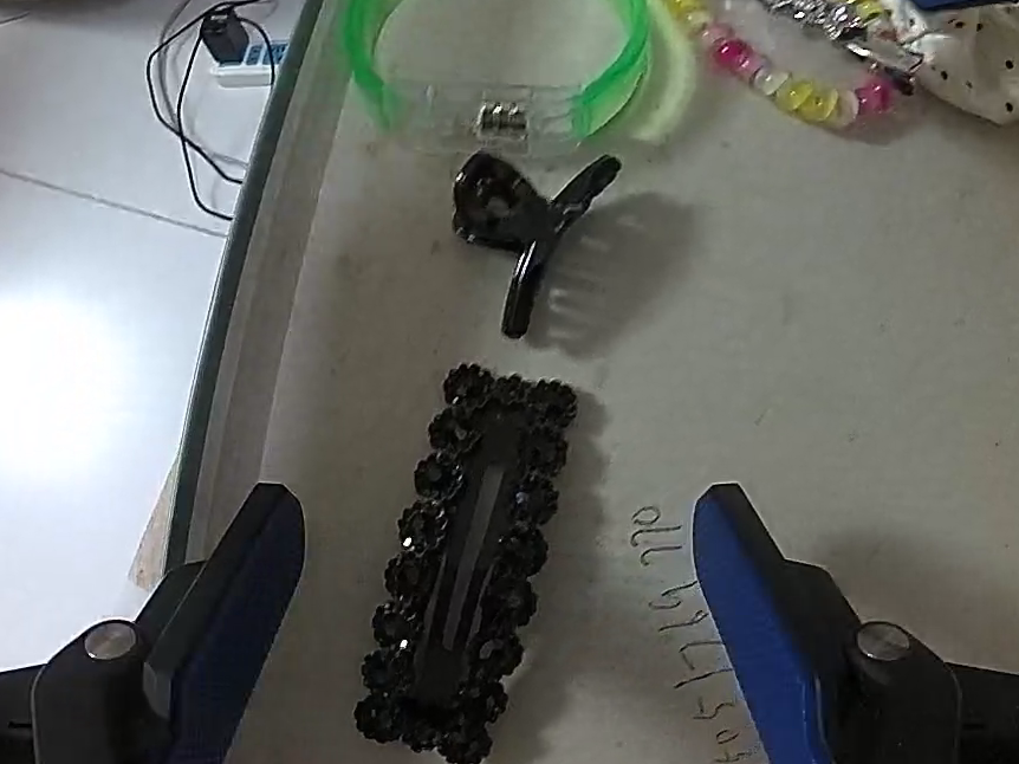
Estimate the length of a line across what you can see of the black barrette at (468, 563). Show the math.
True size ≈ 2.6 cm
Opposite edges: (400, 546), (529, 578)
Apparent size = √((529 − 400)² + (578 − 546)²) = 133 px
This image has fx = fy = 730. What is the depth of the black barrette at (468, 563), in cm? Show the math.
Depth = focal length × true size / apparent size = 730 × 2.6 / 133 = 14.3 cm
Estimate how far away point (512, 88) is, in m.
0.160
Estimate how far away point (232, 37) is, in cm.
83.1
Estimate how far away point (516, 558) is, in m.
0.134
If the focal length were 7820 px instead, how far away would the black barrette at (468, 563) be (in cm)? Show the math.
Depth = focal length × true size / apparent size = 7820 × 2.6 / 133 = 152.9 cm
